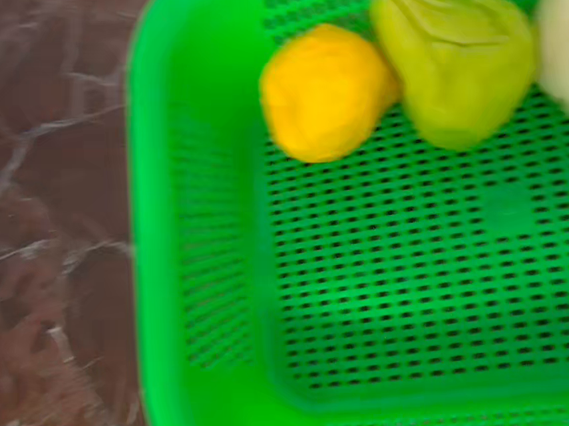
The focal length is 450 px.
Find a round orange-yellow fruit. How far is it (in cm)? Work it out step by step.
Position in the image: (330, 83)
Edges: (279, 49), (367, 137)
Size in pixels = sqrt((367 - 279)**2 + (137 - 49)**2) = 124 px
True size ~ 6.6 cm
Depth = focal length * true size / size in pixels = 450 * 6.6 / 124 = 24.0 cm
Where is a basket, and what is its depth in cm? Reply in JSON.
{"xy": [392, 308], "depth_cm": 26.8}
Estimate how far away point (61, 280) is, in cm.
33.0
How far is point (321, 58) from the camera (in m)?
0.232
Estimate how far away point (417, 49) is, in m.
0.228
